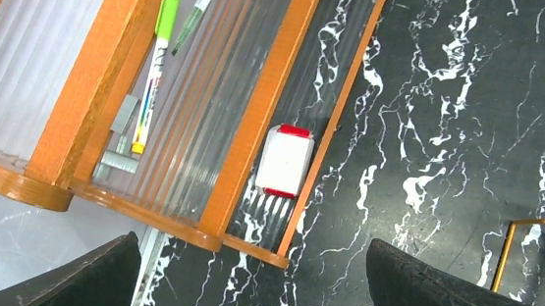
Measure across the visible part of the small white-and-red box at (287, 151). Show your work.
True size ≈ 8.1 cm
Endpoints: (275, 195), (294, 126)
Size in the image = √((294 − 275)² + (195 − 126)²) = 72 px
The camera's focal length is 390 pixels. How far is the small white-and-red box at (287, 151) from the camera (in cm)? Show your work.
Distance = focal length × true size ÷ size in the image = 390 × 8.1 ÷ 72 = 43.9 cm
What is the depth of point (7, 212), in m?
0.285
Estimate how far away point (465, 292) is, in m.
0.090
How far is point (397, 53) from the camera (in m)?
0.445
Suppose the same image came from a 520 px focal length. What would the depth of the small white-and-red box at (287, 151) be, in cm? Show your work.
Distance = focal length × true size ÷ size in the image = 520 × 8.1 ÷ 72 = 58.5 cm
